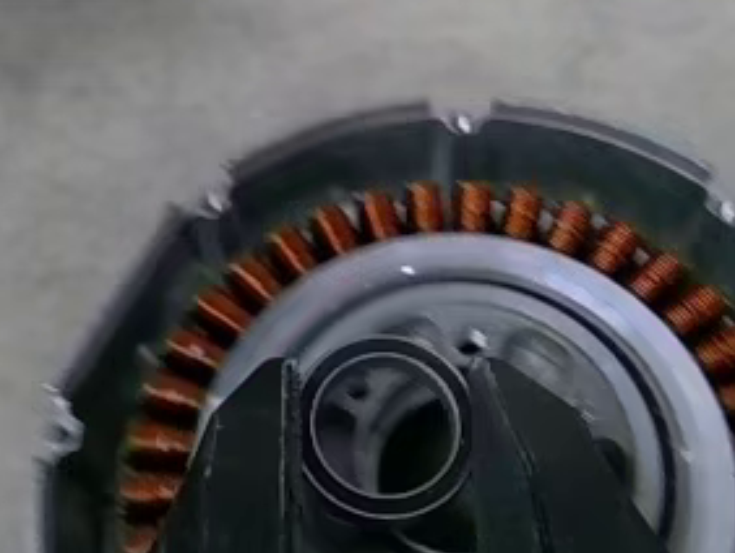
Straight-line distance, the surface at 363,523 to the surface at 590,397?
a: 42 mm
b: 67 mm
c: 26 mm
c
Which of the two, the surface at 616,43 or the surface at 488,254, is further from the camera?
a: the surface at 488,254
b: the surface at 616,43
b
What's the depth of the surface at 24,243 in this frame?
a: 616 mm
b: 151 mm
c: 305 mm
b
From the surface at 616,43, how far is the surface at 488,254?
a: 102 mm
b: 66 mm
b
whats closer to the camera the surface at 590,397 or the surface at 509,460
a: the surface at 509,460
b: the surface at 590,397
a
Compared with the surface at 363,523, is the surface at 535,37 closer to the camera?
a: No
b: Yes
a
